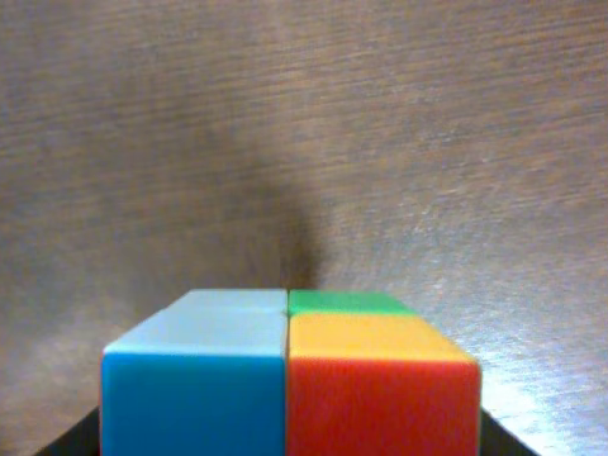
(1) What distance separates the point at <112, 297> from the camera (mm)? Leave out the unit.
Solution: 130
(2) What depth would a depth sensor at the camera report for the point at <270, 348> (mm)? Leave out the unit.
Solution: 62
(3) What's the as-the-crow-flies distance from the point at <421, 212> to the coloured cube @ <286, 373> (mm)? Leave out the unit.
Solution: 88
